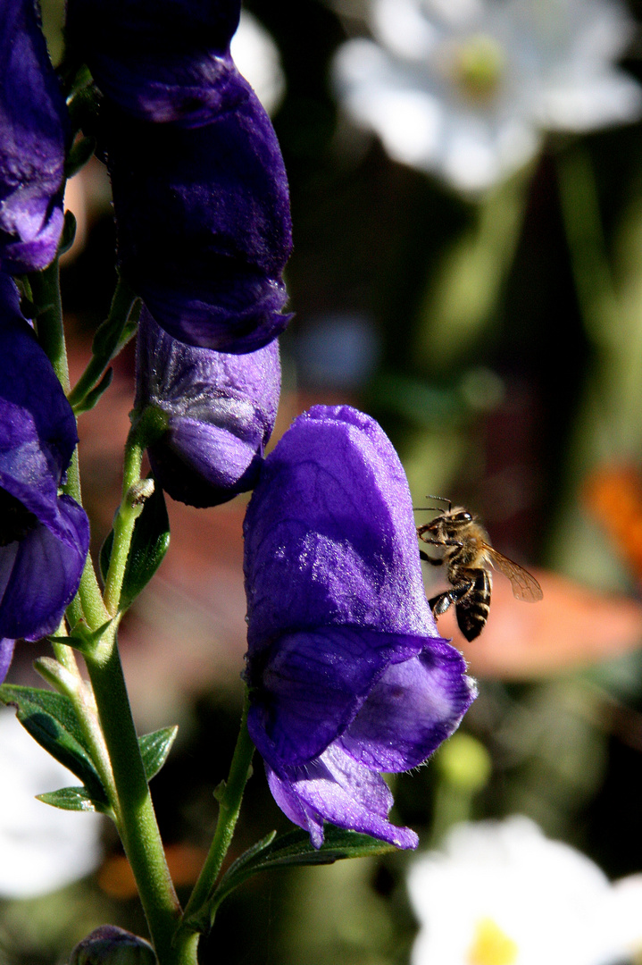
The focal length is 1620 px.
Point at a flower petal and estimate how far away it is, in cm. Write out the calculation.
Position in the image: (332, 533)
Edge pixels: (329, 408), (337, 625)
Size in the image = √((337 − 329)² + (625 − 408)²) = 217 px
Physical size ≈ 2.1 cm
Depth = focal length × physical size / size in the image = 1620 × 2.1 / 217 = 15.7 cm
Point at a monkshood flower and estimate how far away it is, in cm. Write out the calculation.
Position in the image: (340, 629)
Edge pixels: (325, 409), (355, 830)
Size in the image = √((355 − 325)² + (830 − 409)²) = 422 px
Physical size ≈ 4.1 cm
Depth = focal length × physical size / size in the image = 1620 × 4.1 / 422 = 15.7 cm
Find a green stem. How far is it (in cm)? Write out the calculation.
Position in the image: (61, 369)
Edge pixels: (52, 262), (95, 626)
Size in the image = √((95 − 52)² + (626 − 262)²) = 367 px
Physical size ≈ 3.4 cm
Depth = focal length × physical size / size in the image = 1620 × 3.4 / 367 = 15.0 cm
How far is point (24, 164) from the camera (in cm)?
13.7
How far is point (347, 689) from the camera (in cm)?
14.9
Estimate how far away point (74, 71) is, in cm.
14.7
